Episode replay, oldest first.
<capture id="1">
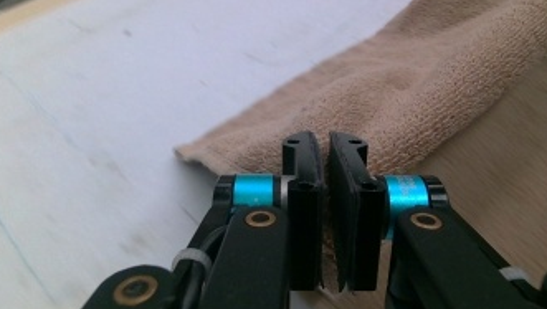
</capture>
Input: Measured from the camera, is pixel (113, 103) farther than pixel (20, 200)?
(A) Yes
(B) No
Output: A
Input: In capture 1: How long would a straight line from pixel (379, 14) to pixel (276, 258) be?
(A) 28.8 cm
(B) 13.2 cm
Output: A
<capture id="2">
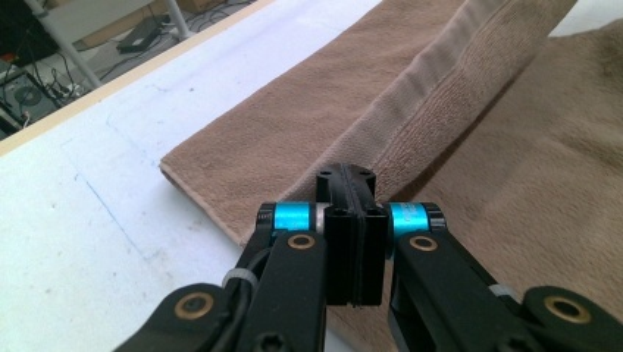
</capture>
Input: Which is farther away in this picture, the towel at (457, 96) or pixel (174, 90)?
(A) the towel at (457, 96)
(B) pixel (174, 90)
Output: B
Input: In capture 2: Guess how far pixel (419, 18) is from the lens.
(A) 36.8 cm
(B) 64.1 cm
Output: A
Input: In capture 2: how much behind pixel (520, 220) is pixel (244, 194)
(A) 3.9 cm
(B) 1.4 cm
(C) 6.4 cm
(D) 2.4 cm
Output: A
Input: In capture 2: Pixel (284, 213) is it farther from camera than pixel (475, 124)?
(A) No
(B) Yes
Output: A
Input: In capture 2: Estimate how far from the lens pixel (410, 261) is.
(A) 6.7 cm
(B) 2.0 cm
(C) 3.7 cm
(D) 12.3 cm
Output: A
